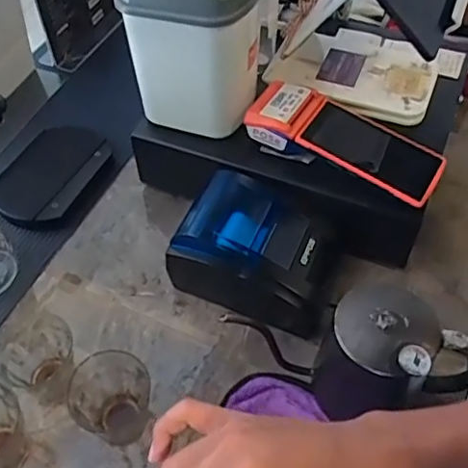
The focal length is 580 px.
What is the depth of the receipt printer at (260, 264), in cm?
66.1
